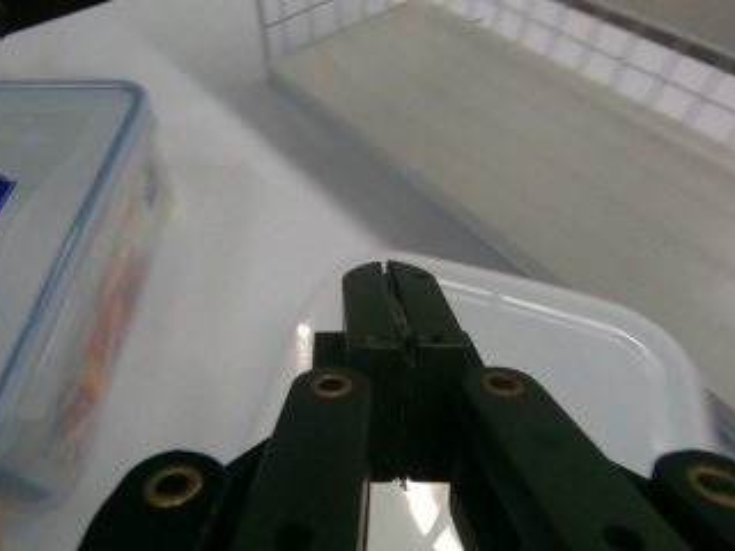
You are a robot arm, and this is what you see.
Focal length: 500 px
Input: Quick one: depth of the white lid at (591, 345)?
Output: About 9.2 in.
Input: In this photo, does pixel (152, 352) lie less than 4.9 in from the point the shot was taken from? Yes or no?
Output: No.
Input: Can you tell me which is farther away, pixel (570, 237) or pixel (334, 118)?
Output: Pixel (334, 118).
Input: what depth is pixel (104, 104) at
Output: About 9.0 in.
Input: Tell me how far into the scene pixel (152, 272) sits, measured from the camera.
Output: About 10.2 in.
